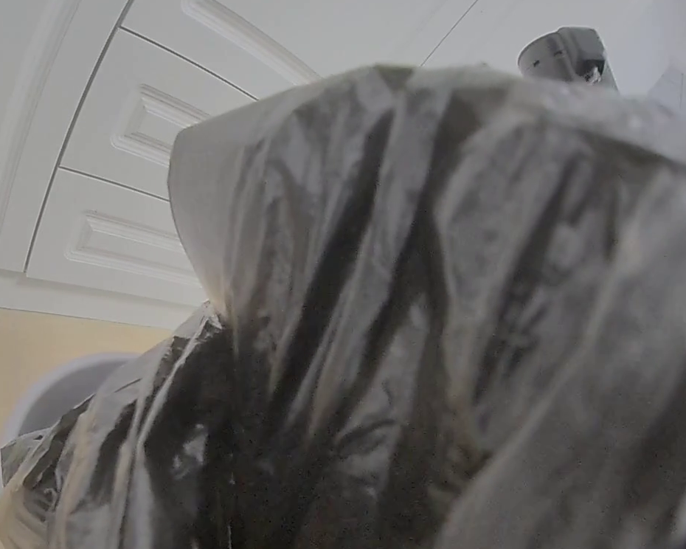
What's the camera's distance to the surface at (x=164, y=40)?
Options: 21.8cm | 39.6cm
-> 39.6cm
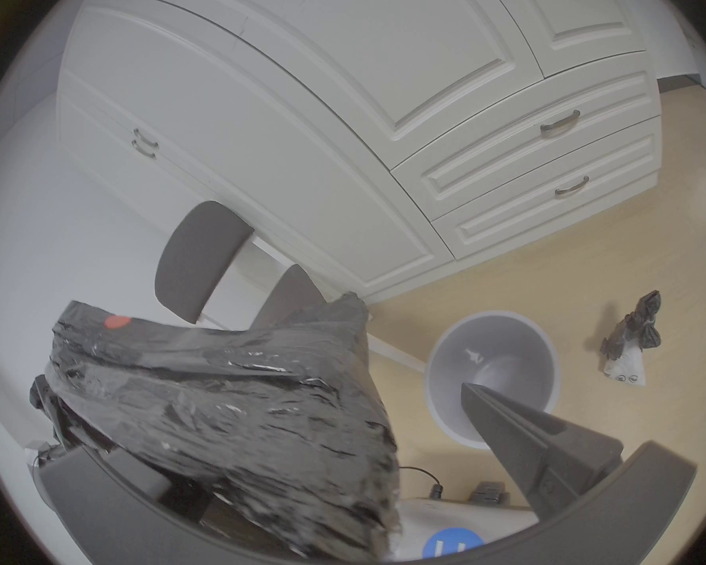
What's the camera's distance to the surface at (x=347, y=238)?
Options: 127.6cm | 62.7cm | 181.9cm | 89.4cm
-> 62.7cm
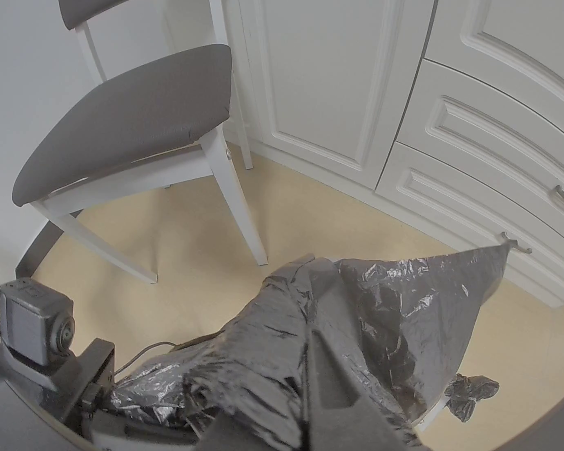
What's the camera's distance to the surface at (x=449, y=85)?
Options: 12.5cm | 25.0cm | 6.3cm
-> 25.0cm
